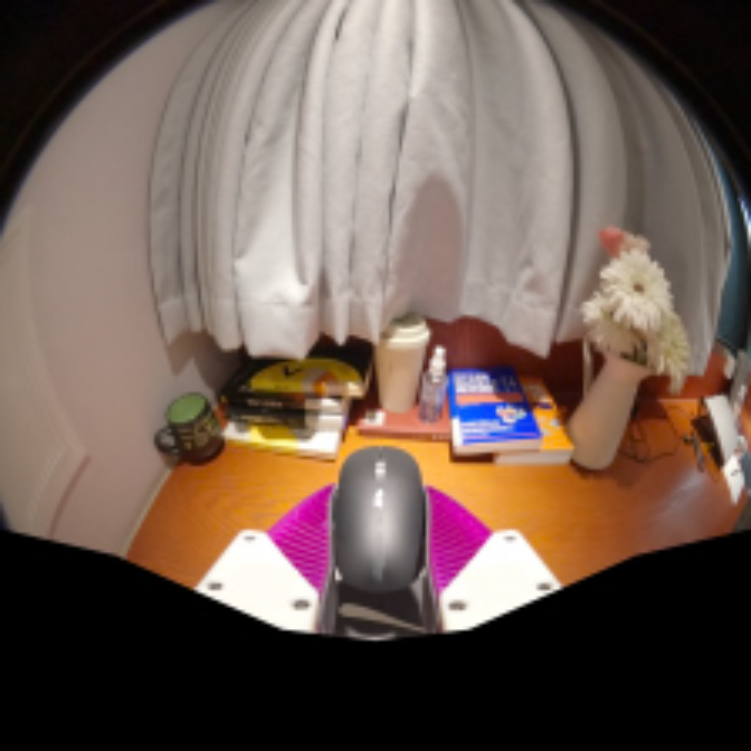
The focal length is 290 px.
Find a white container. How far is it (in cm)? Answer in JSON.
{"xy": [400, 353], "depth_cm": 45.1}
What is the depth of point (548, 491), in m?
0.39
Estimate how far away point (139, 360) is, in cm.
34.4
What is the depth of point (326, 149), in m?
0.26
